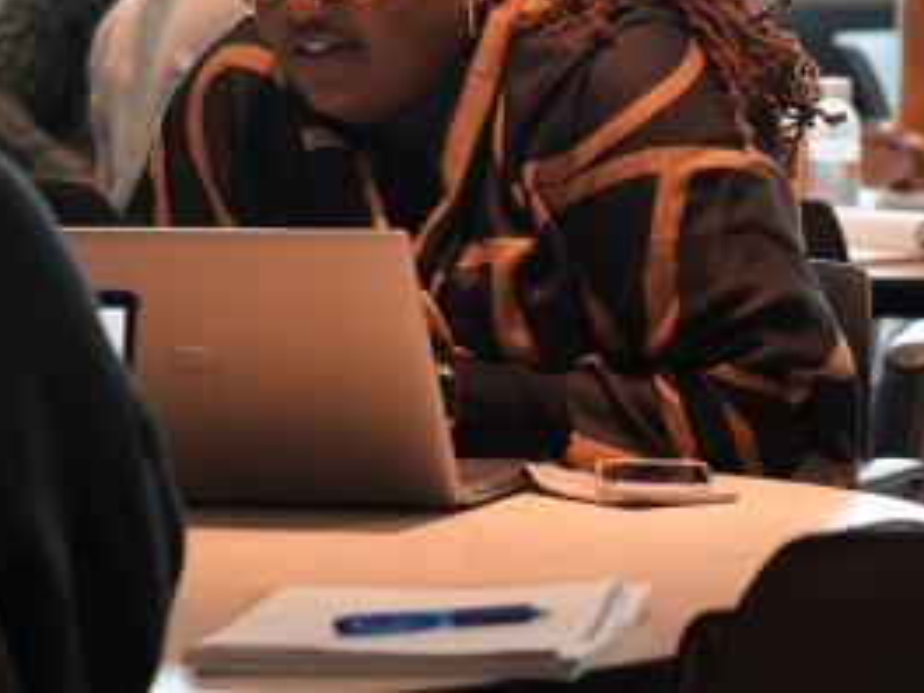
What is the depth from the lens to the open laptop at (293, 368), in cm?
376.3
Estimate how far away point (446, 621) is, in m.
3.119
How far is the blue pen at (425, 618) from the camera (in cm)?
317.1
